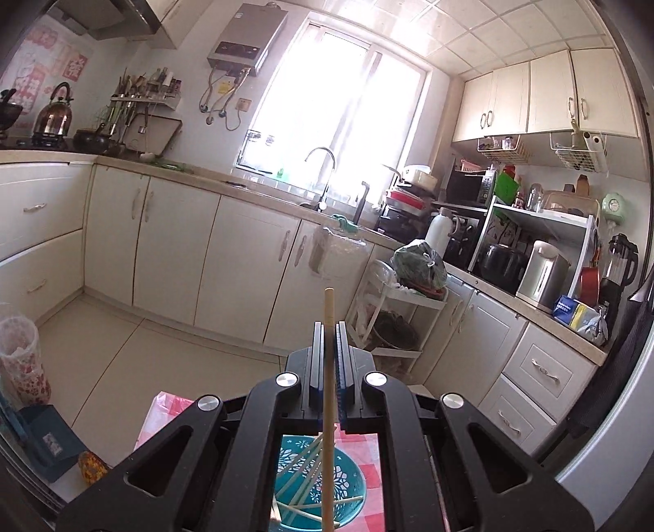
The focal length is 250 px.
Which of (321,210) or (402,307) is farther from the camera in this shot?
(321,210)

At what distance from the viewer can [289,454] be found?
0.243m

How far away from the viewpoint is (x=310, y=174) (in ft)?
5.270

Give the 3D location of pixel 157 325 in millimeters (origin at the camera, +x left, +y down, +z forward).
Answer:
(893, 313, 1103)

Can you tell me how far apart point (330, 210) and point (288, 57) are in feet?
3.970

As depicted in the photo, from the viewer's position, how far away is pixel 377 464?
37.3 centimetres

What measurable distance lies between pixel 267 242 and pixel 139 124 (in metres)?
1.215

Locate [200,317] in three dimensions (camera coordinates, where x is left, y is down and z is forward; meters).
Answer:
(0.626, 0.257, 1.136)

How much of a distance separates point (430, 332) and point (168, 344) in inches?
51.45

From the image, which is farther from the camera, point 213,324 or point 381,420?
point 213,324

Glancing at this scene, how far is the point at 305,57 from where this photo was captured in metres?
1.360

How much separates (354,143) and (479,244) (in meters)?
1.064

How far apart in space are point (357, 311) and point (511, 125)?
1446 mm

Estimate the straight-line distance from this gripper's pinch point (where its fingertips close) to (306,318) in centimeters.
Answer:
113.7

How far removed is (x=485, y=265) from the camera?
1.122m

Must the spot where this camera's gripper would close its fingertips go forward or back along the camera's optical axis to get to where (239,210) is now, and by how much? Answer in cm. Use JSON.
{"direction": "forward", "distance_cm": 89.6}

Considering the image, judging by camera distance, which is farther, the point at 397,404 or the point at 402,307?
the point at 402,307

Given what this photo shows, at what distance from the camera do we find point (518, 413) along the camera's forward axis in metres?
0.571

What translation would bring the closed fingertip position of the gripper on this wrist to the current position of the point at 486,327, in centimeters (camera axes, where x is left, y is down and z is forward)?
(-66.1, 21.7, 72.7)

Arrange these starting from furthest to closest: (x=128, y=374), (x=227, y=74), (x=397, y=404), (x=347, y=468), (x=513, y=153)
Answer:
1. (x=227, y=74)
2. (x=513, y=153)
3. (x=128, y=374)
4. (x=347, y=468)
5. (x=397, y=404)

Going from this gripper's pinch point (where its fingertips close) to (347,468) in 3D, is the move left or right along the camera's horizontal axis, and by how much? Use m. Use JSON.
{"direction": "right", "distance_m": 0.026}

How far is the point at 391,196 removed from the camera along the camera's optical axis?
145.6 centimetres

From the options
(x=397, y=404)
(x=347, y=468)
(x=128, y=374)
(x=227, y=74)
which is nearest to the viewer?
(x=397, y=404)

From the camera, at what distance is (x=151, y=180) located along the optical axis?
88.6 cm

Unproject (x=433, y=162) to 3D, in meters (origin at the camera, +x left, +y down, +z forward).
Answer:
(-0.803, -0.773, 1.646)

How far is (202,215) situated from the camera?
995mm

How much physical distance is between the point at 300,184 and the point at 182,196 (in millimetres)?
842
